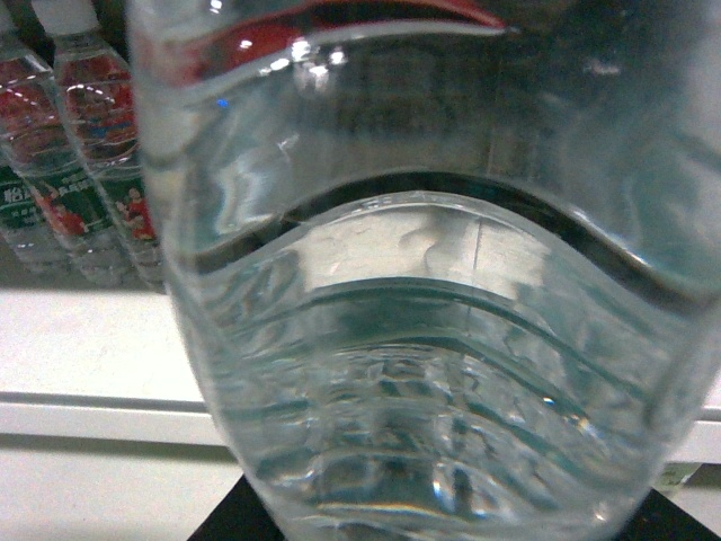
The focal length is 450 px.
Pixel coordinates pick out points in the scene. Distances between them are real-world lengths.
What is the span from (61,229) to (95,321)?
0.081 metres

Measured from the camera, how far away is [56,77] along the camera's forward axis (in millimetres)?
291

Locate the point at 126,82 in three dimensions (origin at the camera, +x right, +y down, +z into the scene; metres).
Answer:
(-0.159, -0.131, 0.291)

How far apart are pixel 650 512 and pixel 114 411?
33.8 cm

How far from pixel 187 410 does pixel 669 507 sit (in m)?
0.304

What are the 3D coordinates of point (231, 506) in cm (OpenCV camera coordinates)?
(-2.4, 3.9, 7.7)

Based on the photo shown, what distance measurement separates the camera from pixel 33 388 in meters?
0.330

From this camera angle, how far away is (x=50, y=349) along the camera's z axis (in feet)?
1.173

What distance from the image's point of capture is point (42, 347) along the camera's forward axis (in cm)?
36.0

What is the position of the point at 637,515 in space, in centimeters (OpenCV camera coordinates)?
(4.2, 3.7, 7.0)

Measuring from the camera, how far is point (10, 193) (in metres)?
0.363

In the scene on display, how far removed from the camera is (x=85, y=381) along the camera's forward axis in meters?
0.331

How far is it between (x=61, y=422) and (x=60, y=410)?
11mm

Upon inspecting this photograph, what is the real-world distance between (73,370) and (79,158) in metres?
0.160

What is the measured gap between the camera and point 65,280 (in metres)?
0.423

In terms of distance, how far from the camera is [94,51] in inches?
11.16

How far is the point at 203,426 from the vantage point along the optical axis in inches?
12.30

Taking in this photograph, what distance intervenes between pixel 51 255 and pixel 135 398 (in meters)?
0.190
